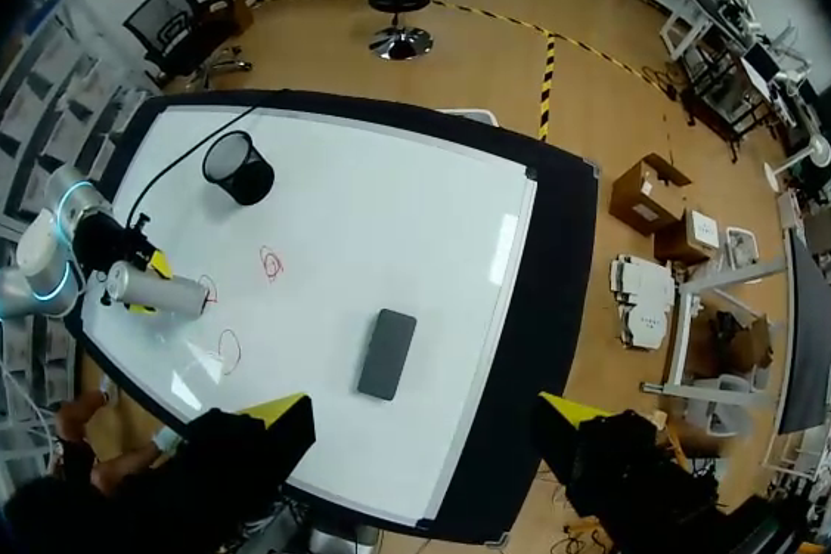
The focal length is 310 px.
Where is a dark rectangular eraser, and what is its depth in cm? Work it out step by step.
Pixel: (390, 342)
Opposite edges: (373, 396), (398, 314)
Apparent span = √((398 − 373)² + (396 − 314)²) = 86 px
Real span ≈ 10.8 cm
Depth = focal length × real span / apparent span = 310 × 10.8 / 86 = 38.9 cm
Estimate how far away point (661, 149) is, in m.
1.339
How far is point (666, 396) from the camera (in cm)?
111.9
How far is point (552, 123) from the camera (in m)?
1.344
